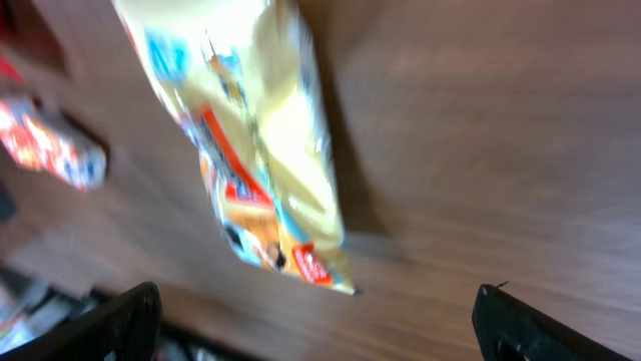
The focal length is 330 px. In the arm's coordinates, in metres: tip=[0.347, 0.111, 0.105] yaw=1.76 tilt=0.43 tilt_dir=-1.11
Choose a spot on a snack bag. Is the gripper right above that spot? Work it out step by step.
Snack bag: pixel (243, 124)
Spot straight below the gripper: (399, 146)
Error right in the image ≈ -0.074 m
Error up in the image ≈ 0.016 m
Image right, in the arm's axes = (cos(yaw), sin(yaw)) = (cos(1.76), sin(1.76)) = (-0.188, 0.982)
Image up, in the arm's axes = (-sin(yaw), cos(yaw)) = (-0.982, -0.188)
Move = error right * image right + error up * image up = -0.074 * (-0.188, 0.982) + 0.016 * (-0.982, -0.188) = (-0.002, -0.076) m
Goal = tip + move = (0.347, 0.111) + (-0.002, -0.076) = (0.345, 0.035) m
Distance to move = sqrt((-0.002)^2 + (-0.076)^2) = 0.076 m
Lined up (within 0.02 m)? 0.076 >= 0.02, so no
